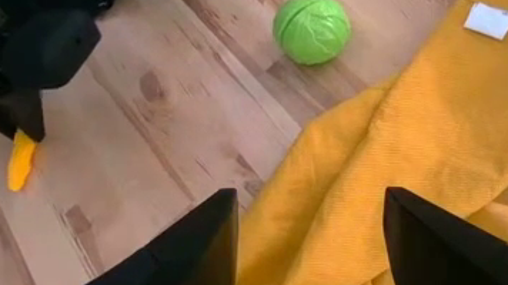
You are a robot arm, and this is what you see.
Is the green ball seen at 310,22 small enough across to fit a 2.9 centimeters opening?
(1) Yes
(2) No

2

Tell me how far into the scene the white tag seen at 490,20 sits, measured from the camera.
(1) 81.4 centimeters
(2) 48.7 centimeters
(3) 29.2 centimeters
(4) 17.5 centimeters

3

